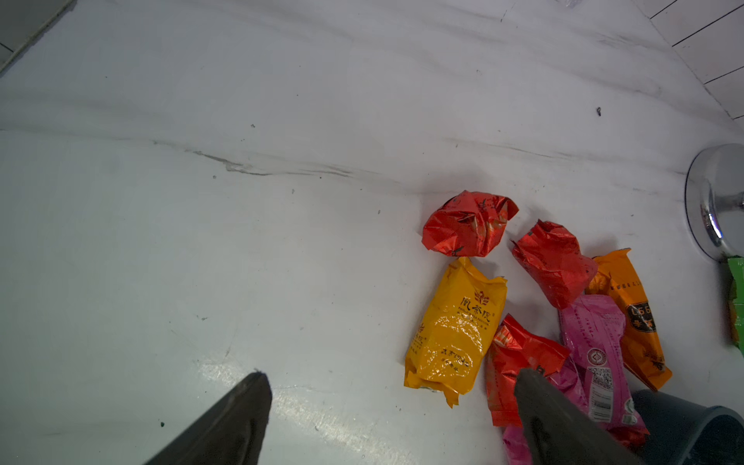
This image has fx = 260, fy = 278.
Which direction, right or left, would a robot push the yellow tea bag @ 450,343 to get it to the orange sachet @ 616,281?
right
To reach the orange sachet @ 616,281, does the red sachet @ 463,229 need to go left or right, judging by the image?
right
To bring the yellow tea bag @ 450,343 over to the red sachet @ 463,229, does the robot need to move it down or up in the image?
up
